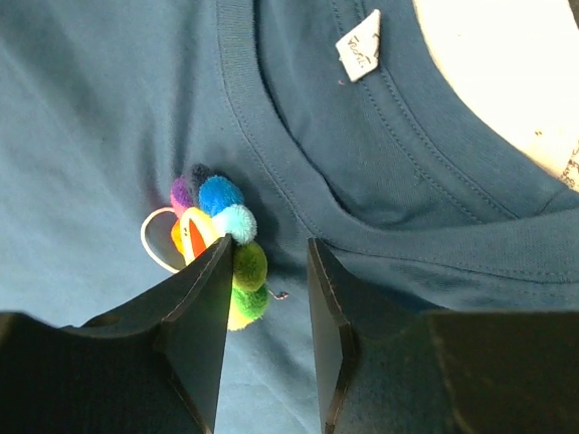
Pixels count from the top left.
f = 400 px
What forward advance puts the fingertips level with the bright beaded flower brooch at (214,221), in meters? The bright beaded flower brooch at (214,221) is 0.01 meters ahead.
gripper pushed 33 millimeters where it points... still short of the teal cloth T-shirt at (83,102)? Yes
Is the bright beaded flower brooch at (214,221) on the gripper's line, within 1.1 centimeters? No
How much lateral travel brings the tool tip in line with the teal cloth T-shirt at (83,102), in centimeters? Approximately 10 centimeters to the left.
